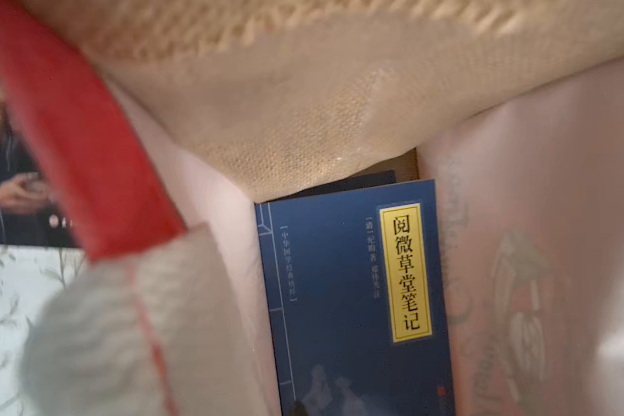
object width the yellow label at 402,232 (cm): 2
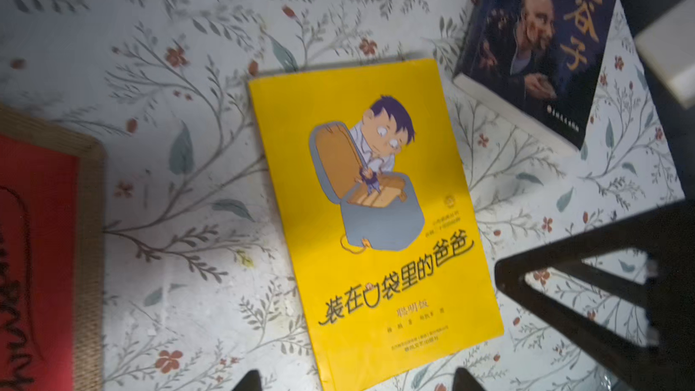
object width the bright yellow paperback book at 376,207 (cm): 15
